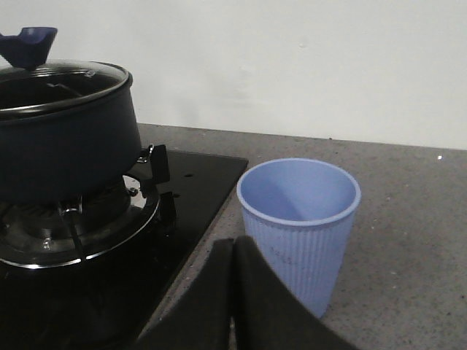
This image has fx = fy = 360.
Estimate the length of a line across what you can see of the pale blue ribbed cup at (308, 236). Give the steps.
True size: about 7.0 cm
Edges: (243, 216), (345, 247)
Size in pixels = sqrt((345 - 243)^2 + (247 - 216)^2) = 107 px
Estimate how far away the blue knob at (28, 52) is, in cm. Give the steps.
True size: about 3.8 cm
Edges: (28, 27), (28, 69)
Size in pixels = 69 - 27 = 42 px
Distance = focal length * true size / size in pixels = 360 * 3.8 / 42 = 32.6 cm
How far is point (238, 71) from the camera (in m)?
0.544
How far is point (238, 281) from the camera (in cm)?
8.6
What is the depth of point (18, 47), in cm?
31.6
